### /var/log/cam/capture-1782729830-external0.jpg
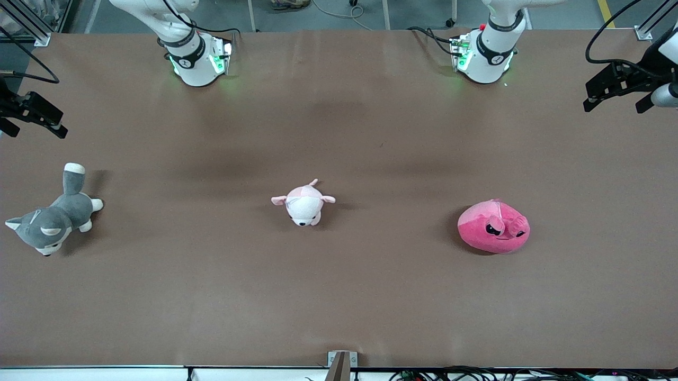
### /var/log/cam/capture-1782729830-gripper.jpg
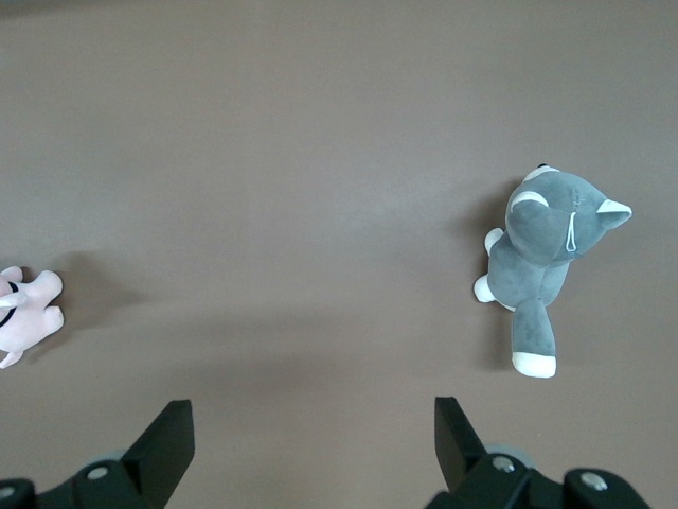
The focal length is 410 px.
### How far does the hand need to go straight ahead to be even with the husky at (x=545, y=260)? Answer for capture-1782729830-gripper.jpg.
34.4 centimetres

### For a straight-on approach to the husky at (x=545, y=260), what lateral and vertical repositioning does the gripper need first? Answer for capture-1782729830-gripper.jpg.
right: 26.8 centimetres and up: 1.5 centimetres

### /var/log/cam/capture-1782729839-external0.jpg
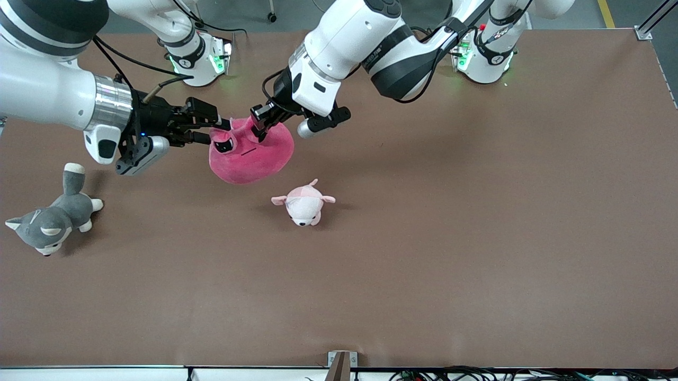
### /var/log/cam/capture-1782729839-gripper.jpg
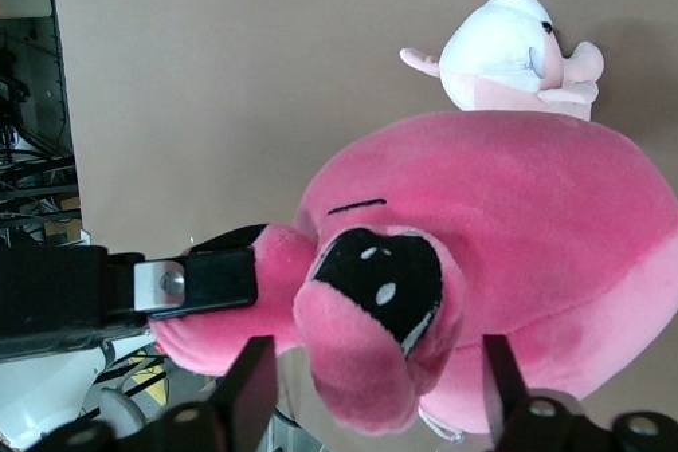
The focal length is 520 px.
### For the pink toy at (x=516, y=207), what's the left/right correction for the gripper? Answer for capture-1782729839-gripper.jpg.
right: 5.0 centimetres

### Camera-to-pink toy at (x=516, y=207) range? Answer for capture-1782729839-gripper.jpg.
19.1 centimetres

